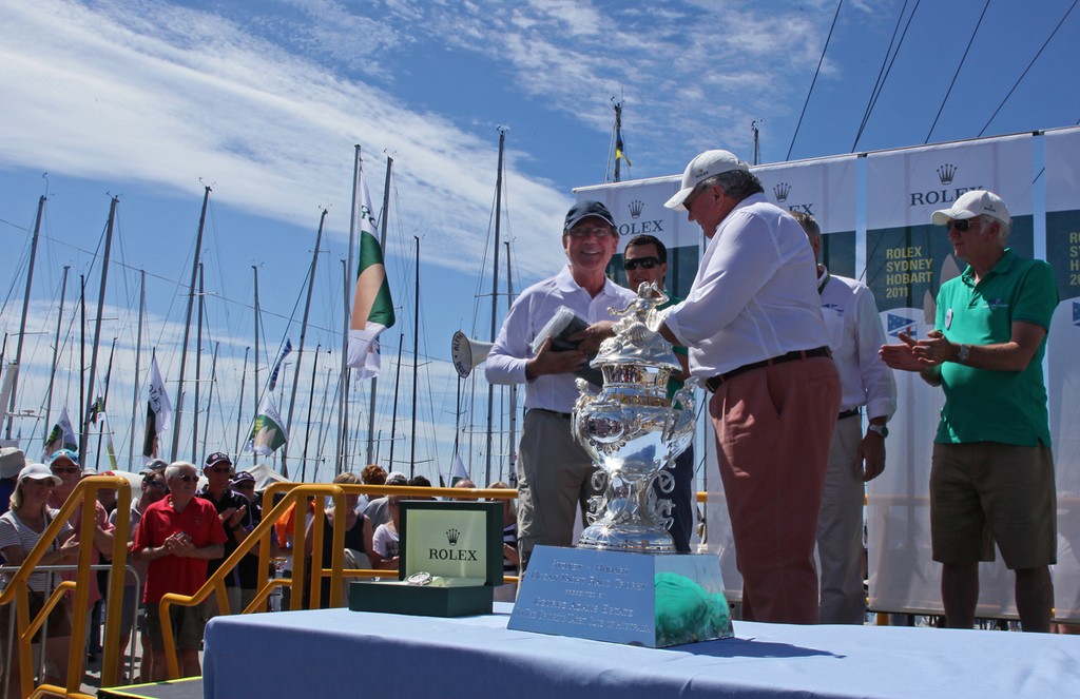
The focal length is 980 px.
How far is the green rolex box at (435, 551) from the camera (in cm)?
229.5
